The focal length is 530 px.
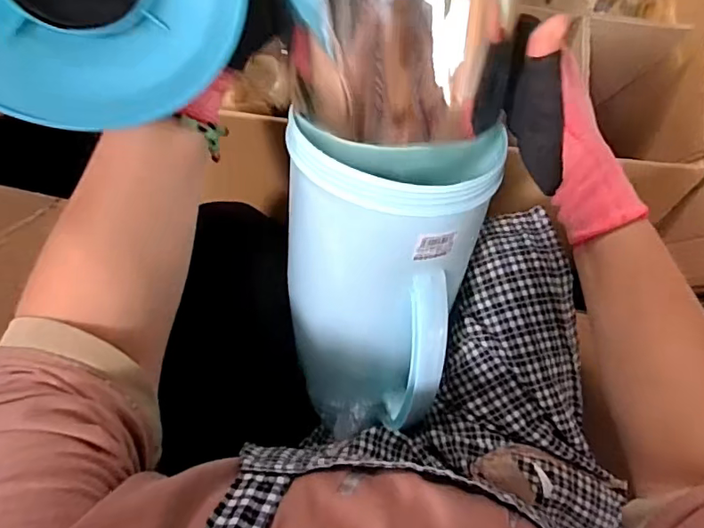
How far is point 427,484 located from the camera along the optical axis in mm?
305

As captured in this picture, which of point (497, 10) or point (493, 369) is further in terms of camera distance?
point (493, 369)

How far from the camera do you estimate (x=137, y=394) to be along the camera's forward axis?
12.11 inches

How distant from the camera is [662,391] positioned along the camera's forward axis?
11.88 inches

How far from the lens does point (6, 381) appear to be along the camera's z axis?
0.920 feet

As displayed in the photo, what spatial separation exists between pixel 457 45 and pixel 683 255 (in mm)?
401

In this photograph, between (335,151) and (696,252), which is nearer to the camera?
(335,151)

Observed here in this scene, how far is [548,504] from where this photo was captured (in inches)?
15.87

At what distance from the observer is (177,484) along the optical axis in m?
0.270

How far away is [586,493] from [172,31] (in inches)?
16.96

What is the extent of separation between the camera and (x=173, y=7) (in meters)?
0.275

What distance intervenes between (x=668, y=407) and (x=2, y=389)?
361 millimetres

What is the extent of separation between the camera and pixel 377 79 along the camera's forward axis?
30.3 centimetres

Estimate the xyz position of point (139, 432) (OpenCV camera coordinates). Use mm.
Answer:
(-115, 92, 297)

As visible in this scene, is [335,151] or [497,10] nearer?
[497,10]

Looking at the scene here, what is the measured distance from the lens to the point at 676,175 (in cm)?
55.3

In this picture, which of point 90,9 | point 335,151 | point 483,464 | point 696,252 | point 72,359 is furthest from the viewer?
point 696,252

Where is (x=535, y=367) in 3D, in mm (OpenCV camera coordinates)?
(148, 83, 418)

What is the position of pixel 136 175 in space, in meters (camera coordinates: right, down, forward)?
(-0.126, -0.052, 0.320)

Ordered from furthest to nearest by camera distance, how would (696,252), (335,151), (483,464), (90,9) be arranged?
(696,252) → (483,464) → (335,151) → (90,9)

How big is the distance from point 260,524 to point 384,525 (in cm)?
6.6

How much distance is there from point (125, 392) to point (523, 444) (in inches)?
11.57

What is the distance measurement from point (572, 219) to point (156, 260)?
25.8 centimetres
